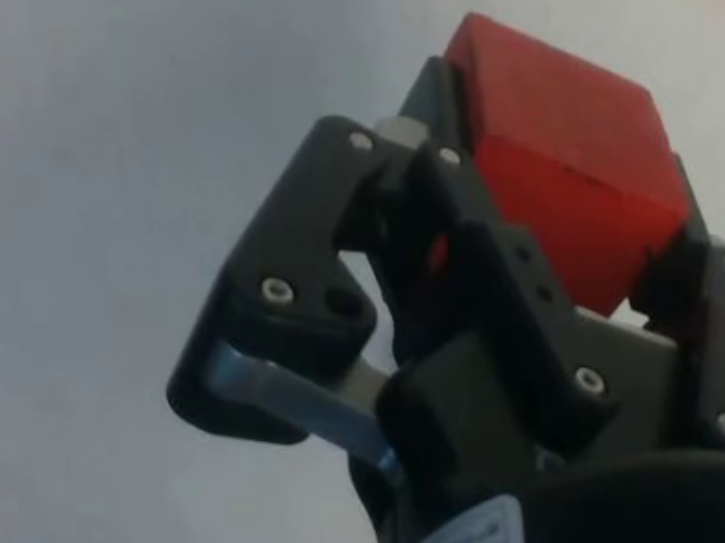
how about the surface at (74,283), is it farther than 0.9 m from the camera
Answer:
Nope
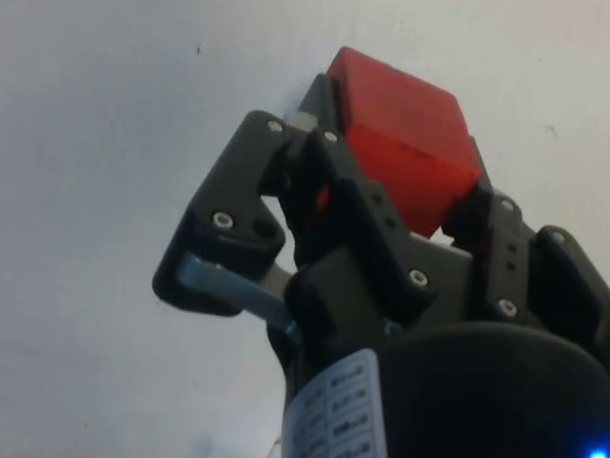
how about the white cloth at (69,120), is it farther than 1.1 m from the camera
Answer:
Nope
